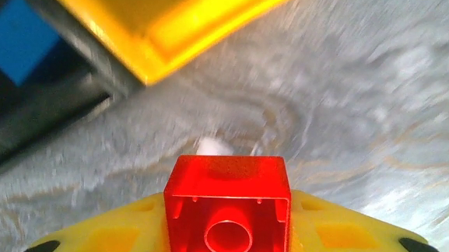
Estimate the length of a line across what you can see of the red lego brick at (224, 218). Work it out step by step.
Physical size ≈ 3.1 cm
Edge pixels: (166, 218), (289, 218)
Size in the image = 289 - 166 = 123 px
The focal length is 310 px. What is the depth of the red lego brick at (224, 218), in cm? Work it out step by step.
Depth = focal length · physical size / size in the image = 310 · 3.1 / 123 = 7.8 cm
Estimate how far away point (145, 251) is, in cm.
6.3
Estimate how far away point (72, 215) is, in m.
0.19
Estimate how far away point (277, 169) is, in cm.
8.7
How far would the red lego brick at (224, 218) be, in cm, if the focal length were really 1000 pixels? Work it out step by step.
Depth = focal length · physical size / size in the image = 1000 · 3.1 / 123 = 25.2 cm
